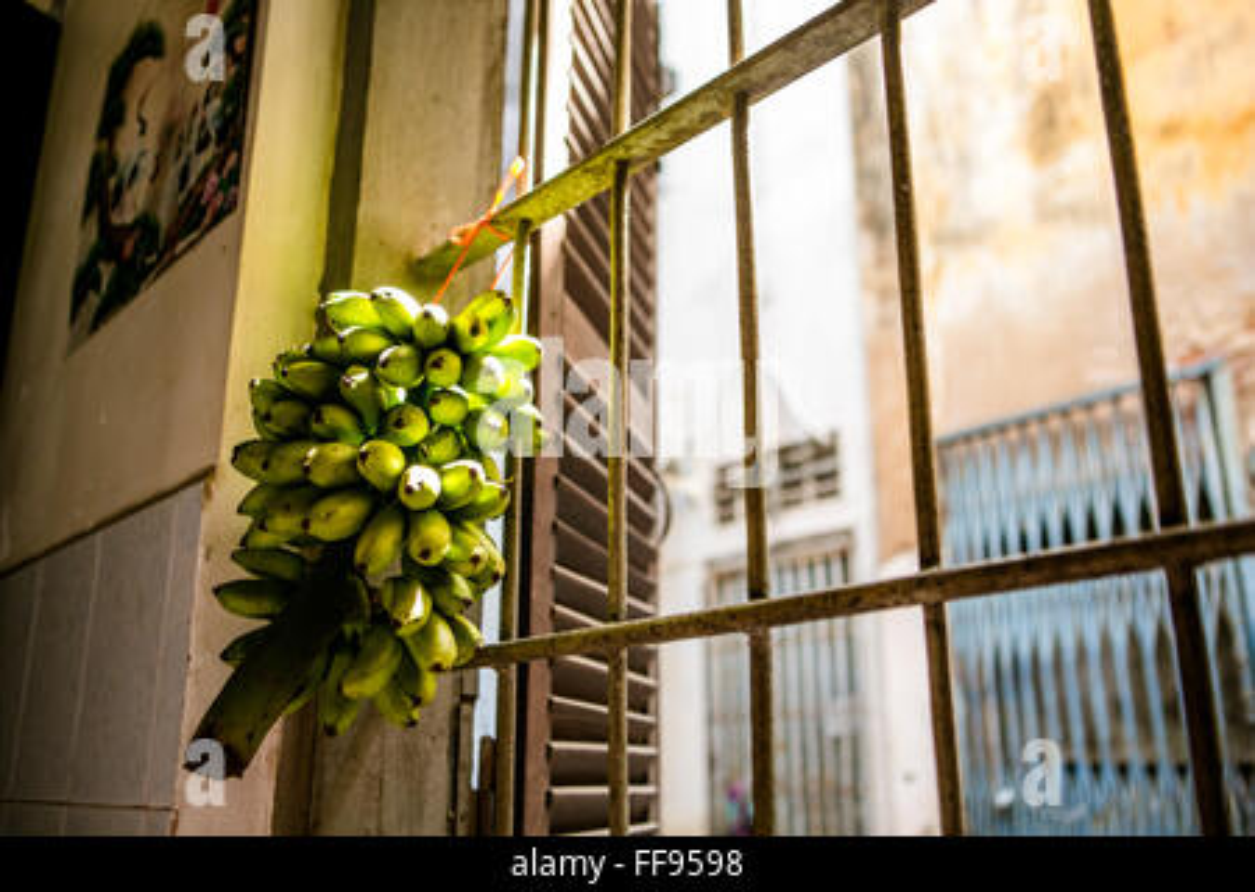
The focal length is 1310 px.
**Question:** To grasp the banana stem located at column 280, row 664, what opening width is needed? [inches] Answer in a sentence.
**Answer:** The banana stem located at column 280, row 664 measures 1.9in across.

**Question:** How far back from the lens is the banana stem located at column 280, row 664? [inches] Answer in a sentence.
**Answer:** From the viewpoint of this photo, the banana stem located at column 280, row 664 is 40.5in away.

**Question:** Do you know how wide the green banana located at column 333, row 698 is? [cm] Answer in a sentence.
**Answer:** To grasp the green banana located at column 333, row 698, the gripper must open about 3.7cm.

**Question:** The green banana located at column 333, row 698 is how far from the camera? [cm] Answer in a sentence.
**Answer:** The green banana located at column 333, row 698 is at a depth of 113.4cm.

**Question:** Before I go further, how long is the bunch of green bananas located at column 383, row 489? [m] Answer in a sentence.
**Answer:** The estimated length of the bunch of green bananas located at column 383, row 489 is 0.382m.

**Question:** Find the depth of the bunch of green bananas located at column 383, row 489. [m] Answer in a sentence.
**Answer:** From the viewpoint of this photo, the bunch of green bananas located at column 383, row 489 is 1.101m away.

